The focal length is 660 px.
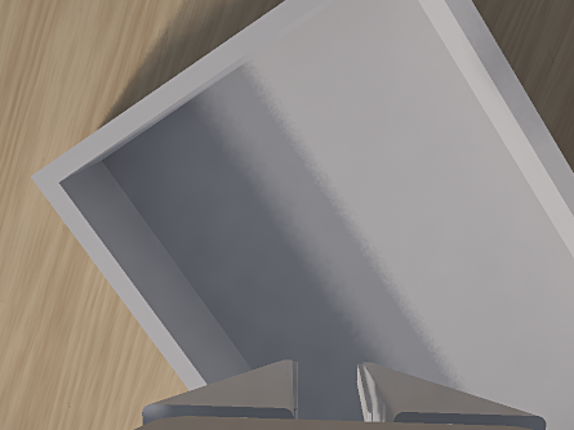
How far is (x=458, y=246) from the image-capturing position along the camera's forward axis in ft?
0.868

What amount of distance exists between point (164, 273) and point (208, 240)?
23 mm

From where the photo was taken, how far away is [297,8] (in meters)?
0.203

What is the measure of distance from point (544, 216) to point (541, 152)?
0.190 ft

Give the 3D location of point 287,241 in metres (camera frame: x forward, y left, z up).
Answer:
(0.268, 0.000, -0.011)

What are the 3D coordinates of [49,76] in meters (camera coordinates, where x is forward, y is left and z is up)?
(0.259, 0.094, 0.055)

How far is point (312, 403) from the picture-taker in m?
0.285

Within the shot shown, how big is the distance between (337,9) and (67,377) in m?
0.194

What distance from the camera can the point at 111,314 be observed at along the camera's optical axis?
0.929ft

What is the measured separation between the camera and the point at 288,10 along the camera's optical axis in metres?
0.203

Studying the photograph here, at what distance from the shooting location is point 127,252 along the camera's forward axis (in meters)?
0.238

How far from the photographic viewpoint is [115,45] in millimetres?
255

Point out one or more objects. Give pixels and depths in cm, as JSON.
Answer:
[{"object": "tray", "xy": [379, 220], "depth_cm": 26.4}]

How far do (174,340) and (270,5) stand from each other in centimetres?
12.9

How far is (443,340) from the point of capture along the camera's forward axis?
27.5cm
